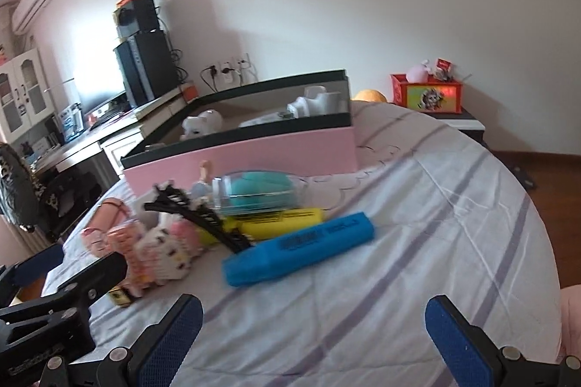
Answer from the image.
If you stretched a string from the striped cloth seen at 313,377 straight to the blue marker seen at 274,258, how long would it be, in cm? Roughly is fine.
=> approx. 8 centimetres
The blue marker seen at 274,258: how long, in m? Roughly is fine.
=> approx. 0.10 metres
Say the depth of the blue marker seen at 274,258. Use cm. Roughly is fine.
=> approx. 16 centimetres
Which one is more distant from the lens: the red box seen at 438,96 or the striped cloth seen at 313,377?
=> the red box
